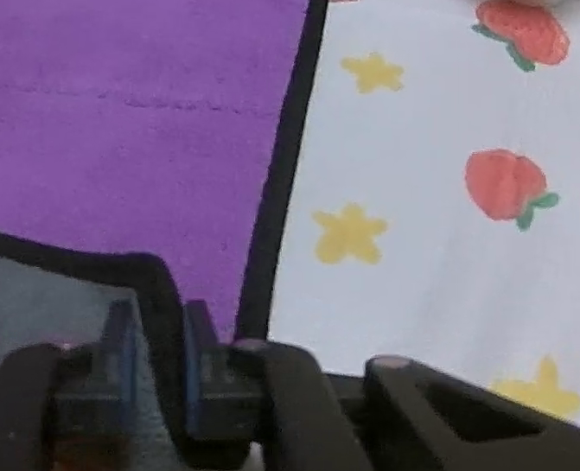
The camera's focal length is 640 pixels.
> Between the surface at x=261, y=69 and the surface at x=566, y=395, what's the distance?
roughly 164mm
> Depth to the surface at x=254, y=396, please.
About 95mm.
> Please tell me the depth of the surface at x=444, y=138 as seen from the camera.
235mm.
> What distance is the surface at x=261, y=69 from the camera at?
About 247mm.
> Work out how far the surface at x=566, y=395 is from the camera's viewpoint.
The depth is 178mm.
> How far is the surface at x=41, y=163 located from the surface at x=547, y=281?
Somewhere around 180mm.
